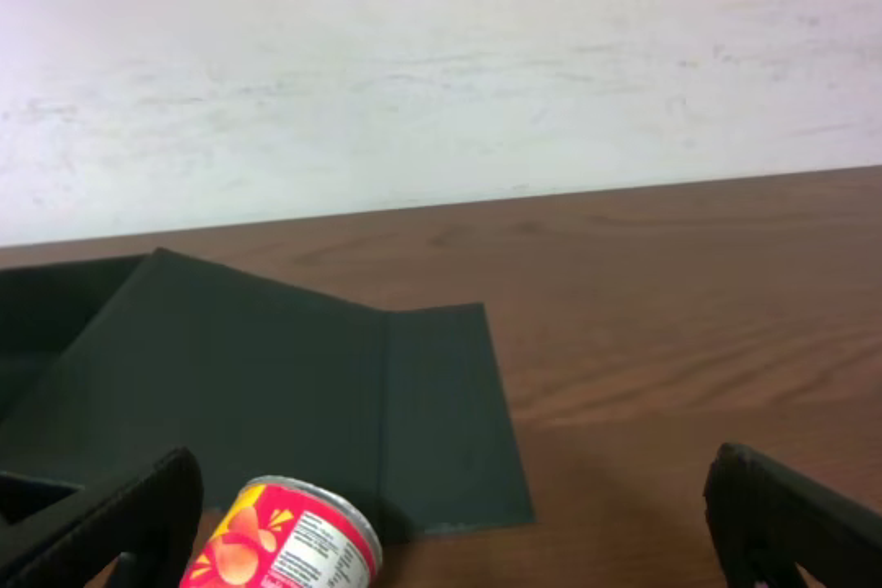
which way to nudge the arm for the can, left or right left
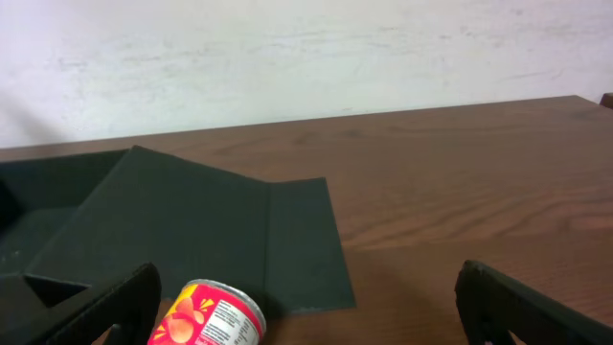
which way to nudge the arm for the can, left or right left
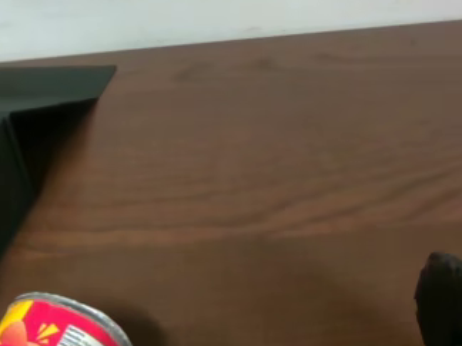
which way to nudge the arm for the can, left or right left
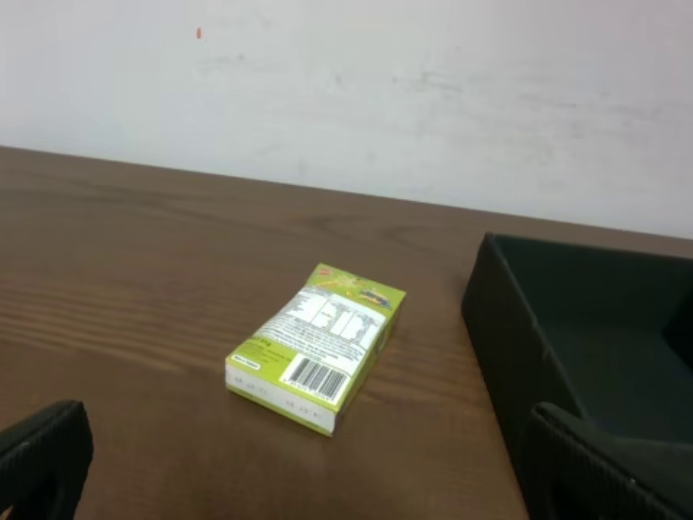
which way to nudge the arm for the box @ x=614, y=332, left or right right
